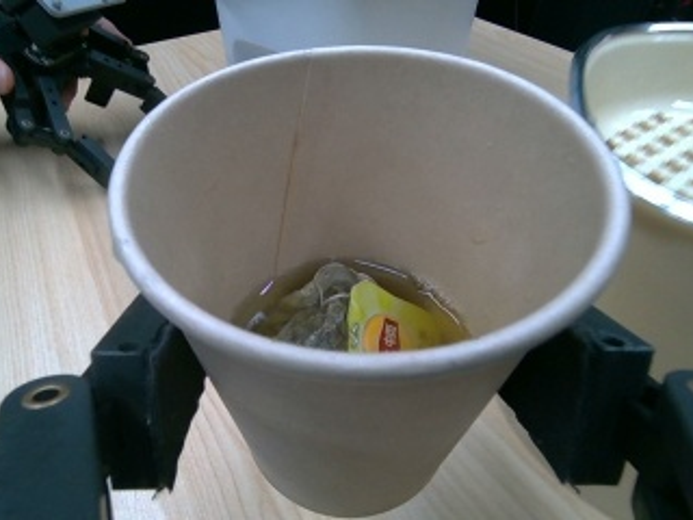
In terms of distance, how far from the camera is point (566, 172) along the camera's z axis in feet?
0.248

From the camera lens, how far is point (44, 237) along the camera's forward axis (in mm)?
286

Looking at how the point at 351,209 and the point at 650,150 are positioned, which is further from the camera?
the point at 650,150

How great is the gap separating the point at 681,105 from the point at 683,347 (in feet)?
0.380

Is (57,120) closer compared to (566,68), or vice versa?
(57,120)

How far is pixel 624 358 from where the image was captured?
71 mm

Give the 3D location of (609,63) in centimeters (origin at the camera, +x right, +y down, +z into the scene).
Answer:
(9.6, -7.2, 18.1)

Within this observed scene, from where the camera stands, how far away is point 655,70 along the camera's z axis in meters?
0.190

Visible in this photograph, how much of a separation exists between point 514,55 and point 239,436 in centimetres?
48.9

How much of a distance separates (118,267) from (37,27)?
0.161 m

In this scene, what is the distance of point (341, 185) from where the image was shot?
11.7 cm

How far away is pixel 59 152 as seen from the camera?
0.993ft

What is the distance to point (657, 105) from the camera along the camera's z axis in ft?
0.637

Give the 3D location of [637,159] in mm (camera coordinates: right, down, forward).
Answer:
(100, -35, 171)

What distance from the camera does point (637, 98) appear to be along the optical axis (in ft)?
0.631

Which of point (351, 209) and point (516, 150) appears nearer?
point (516, 150)

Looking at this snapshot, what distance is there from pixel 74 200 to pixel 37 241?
4.5 cm
